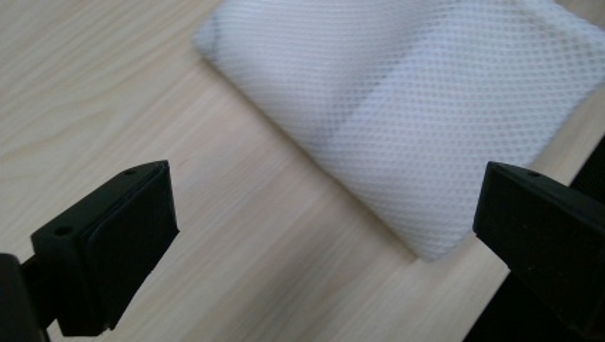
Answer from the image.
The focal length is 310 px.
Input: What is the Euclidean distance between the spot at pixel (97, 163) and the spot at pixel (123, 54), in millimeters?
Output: about 77 mm
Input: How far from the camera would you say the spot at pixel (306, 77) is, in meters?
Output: about 0.189 m
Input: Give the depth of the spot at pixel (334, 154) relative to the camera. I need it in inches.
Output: about 7.0 in
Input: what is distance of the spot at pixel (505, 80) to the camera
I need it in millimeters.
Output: about 193 mm
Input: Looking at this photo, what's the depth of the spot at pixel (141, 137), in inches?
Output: about 7.5 in
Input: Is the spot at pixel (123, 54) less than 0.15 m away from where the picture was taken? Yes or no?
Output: no
